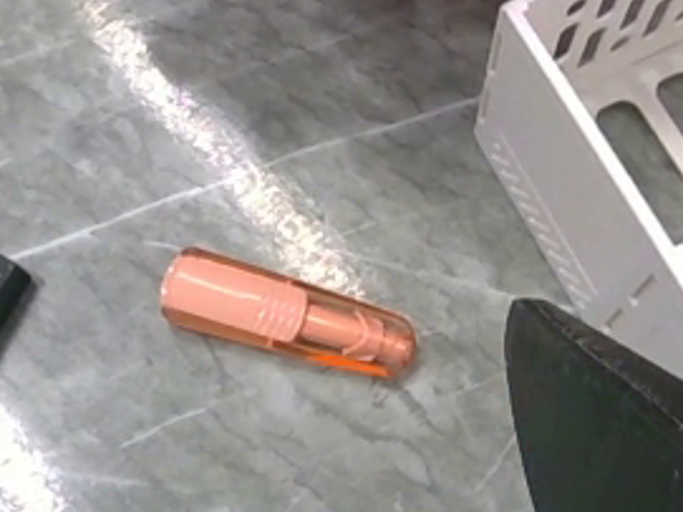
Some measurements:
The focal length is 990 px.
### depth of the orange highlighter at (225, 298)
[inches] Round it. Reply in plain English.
The orange highlighter at (225, 298) appears at a camera distance of 13 in.

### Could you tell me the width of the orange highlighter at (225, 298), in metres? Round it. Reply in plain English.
For the orange highlighter at (225, 298), the width is 0.02 m.

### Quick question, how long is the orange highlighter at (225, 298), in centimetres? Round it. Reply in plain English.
Tip to tip, the orange highlighter at (225, 298) measures about 9 cm.

